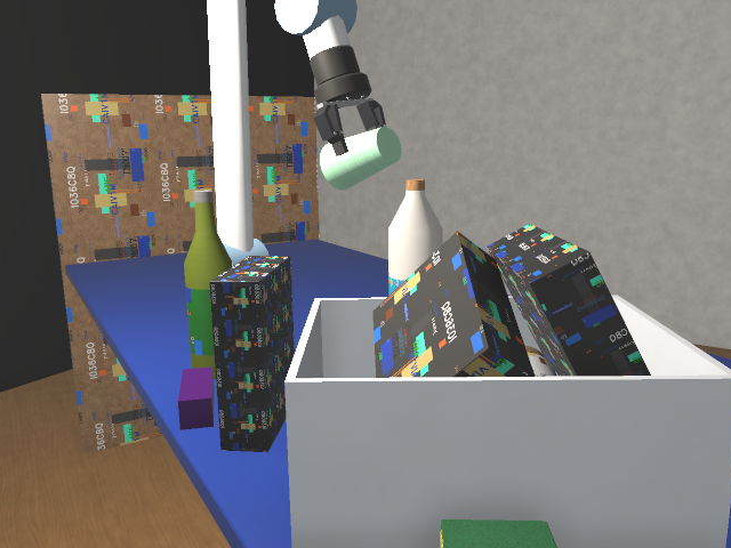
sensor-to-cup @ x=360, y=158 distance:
93 centimetres
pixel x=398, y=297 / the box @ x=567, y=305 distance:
24 centimetres
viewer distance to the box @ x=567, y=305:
59 centimetres
